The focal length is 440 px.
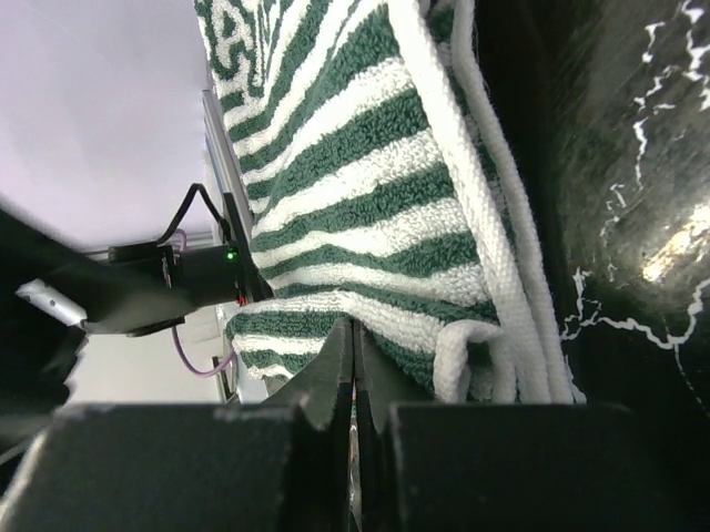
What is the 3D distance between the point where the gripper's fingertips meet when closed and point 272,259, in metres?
0.083

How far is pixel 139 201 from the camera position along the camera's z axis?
2.356 ft

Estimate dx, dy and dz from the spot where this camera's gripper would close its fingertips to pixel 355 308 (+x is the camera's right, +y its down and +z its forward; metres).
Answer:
(0.001, -0.008, -0.015)

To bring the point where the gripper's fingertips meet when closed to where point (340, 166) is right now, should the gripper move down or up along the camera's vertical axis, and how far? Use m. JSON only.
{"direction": "up", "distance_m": 0.048}

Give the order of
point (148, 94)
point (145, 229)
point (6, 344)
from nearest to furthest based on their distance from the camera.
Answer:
point (6, 344) < point (148, 94) < point (145, 229)

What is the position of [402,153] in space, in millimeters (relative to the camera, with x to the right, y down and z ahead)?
(10, -27, 99)

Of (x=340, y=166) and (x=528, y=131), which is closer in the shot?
(x=528, y=131)

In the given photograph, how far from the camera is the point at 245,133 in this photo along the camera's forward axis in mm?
225

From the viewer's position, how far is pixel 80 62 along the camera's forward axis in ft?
1.745

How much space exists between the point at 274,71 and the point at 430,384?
144mm

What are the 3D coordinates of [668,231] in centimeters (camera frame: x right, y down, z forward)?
(4.9, -0.6, 6.8)

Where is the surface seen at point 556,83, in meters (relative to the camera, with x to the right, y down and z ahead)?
(0.038, -0.036, 0.082)

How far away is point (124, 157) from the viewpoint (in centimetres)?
65.0

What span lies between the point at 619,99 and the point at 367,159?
0.183 ft

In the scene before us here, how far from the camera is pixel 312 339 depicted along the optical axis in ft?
0.514

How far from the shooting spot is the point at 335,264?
151 millimetres

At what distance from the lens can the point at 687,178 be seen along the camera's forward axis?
6.4cm

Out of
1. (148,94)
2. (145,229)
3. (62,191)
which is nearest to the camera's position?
(148,94)

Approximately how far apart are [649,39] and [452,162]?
3.6cm

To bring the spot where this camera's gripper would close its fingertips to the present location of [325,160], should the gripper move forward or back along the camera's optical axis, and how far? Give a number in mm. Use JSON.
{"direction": "back", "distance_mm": 21}

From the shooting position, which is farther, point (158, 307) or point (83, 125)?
point (83, 125)

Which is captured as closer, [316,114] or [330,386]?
[330,386]

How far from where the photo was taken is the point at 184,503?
0.098ft

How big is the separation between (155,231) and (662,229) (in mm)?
828

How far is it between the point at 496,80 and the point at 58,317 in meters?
0.256

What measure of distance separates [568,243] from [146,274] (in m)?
0.398

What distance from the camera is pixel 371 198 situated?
0.373 feet
